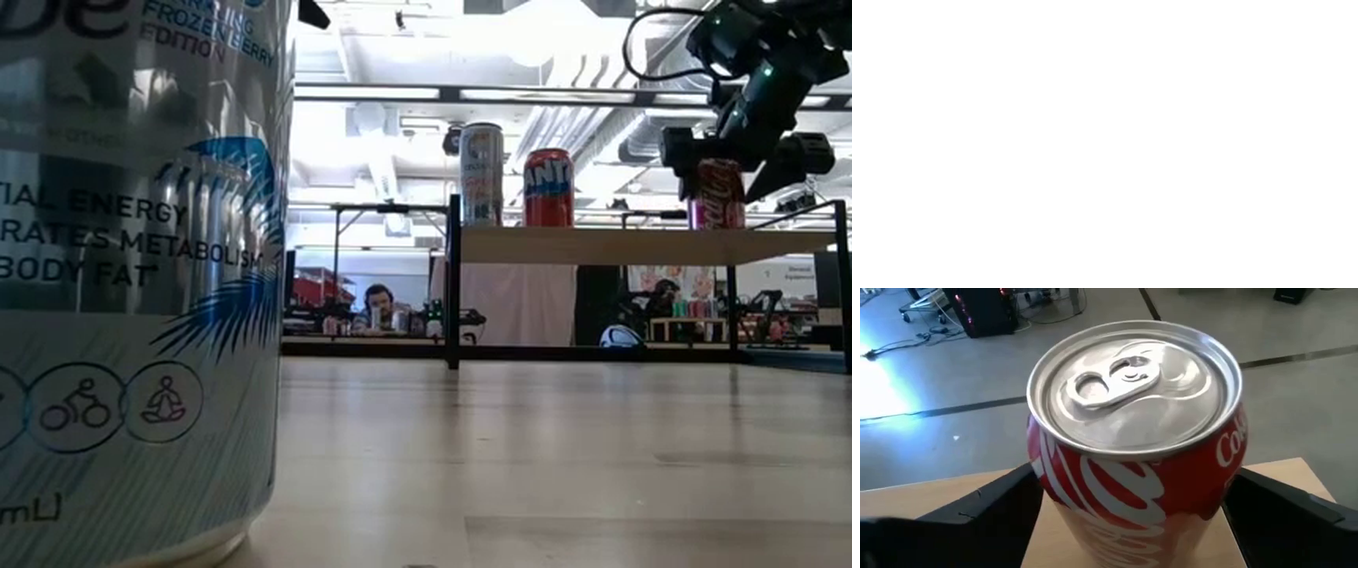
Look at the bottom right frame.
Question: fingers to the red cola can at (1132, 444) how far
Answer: Approximately 40mm

